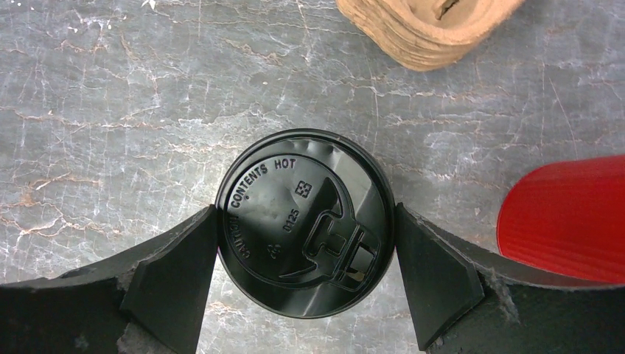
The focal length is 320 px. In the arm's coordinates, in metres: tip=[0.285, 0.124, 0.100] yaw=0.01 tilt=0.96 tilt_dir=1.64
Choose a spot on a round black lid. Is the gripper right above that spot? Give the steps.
Round black lid: pixel (304, 203)
Spot straight below the gripper: (307, 213)
Error right in the picture ≈ -0.001 m
Error up in the picture ≈ 0.005 m
Picture right, in the arm's axes = (cos(yaw), sin(yaw)) = (cos(0.01), sin(0.01)) = (1.000, 0.010)
Picture up, in the arm's axes = (-sin(yaw), cos(yaw)) = (-0.010, 1.000)
Move = error right × picture right + error up × picture up = -0.001 × (1.000, 0.010) + 0.005 × (-0.010, 1.000) = (-0.001, 0.005) m
New position = tip + move = (0.285, 0.124) + (-0.001, 0.005) = (0.284, 0.129) m
Length of the move = √((-0.001)² + 0.005²) = 0.005 m
Lined up (within 0.02 m)? 0.005 < 0.02, so yes
